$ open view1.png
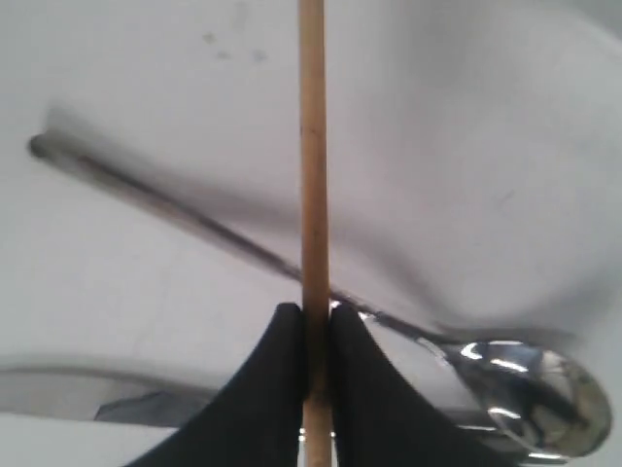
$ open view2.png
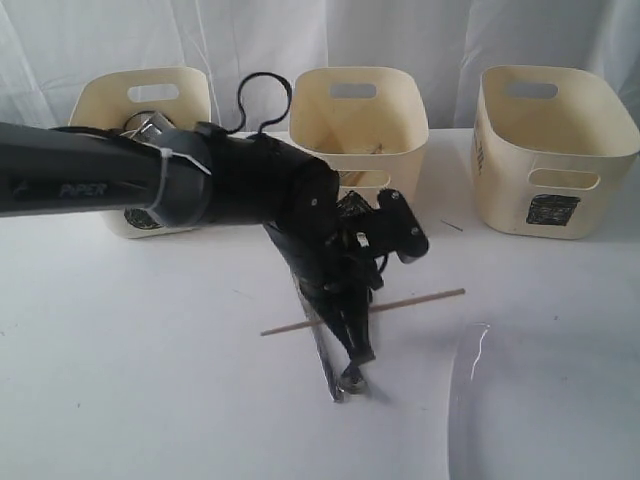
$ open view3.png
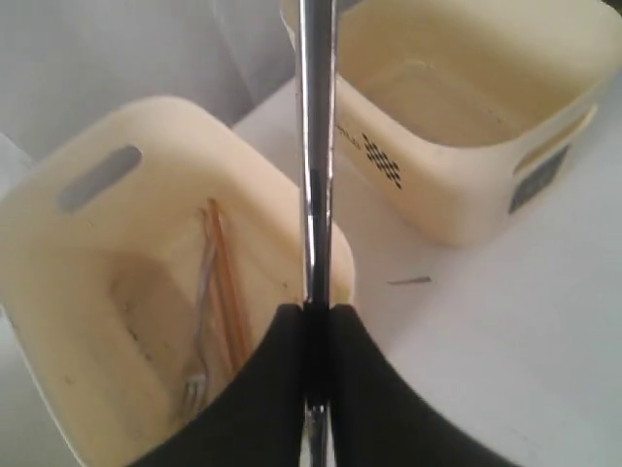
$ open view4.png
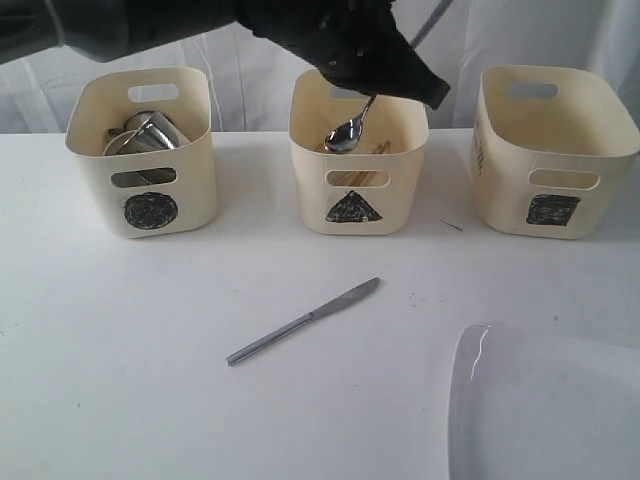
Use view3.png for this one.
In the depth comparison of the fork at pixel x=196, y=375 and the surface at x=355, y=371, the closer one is the surface at x=355, y=371.
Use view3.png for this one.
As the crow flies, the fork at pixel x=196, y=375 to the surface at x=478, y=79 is 38.2 centimeters.
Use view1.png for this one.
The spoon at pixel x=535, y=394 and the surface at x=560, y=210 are 5.7 centimeters apart.
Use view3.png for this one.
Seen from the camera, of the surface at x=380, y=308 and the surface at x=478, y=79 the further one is the surface at x=478, y=79.
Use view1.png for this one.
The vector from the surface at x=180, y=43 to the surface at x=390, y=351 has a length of 12.6 centimeters.
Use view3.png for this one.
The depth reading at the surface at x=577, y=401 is 33.6 centimeters.
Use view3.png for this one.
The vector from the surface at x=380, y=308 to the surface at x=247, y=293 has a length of 11.9 centimeters.
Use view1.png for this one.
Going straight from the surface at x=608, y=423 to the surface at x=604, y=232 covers 5.8 centimeters.
